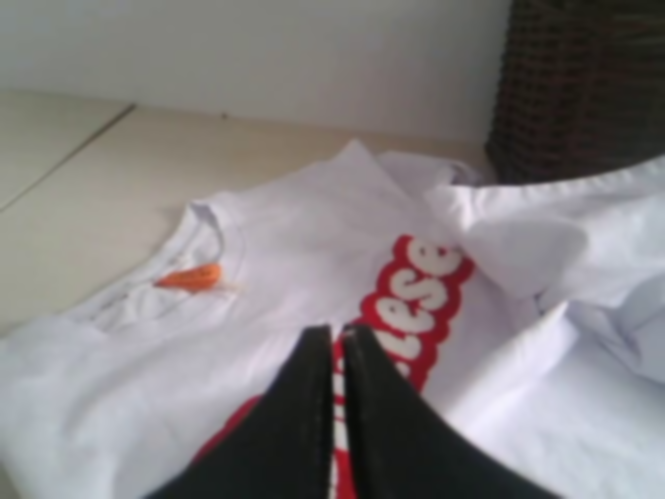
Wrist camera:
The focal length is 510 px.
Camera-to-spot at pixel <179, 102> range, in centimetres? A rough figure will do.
approx. 66 cm
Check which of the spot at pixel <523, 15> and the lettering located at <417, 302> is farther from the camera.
the spot at pixel <523, 15>
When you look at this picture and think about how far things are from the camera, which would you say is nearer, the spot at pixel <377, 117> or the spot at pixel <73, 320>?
the spot at pixel <73, 320>
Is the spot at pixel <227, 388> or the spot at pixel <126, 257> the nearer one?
the spot at pixel <227, 388>
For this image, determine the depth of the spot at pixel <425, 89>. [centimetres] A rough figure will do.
approx. 60 cm
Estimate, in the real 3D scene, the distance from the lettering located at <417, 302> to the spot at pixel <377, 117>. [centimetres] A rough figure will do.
approx. 33 cm
